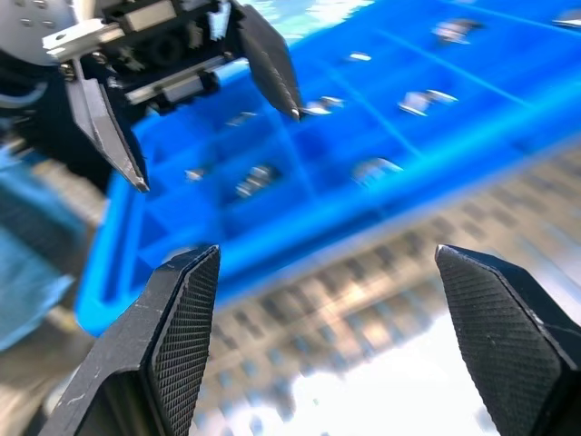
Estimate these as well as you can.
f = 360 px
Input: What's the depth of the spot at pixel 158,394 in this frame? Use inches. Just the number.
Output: 2.4
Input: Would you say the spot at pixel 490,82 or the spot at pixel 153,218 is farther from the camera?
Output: spot at pixel 153,218
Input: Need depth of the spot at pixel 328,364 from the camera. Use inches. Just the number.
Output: 6.4
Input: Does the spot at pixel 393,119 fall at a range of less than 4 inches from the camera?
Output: No.
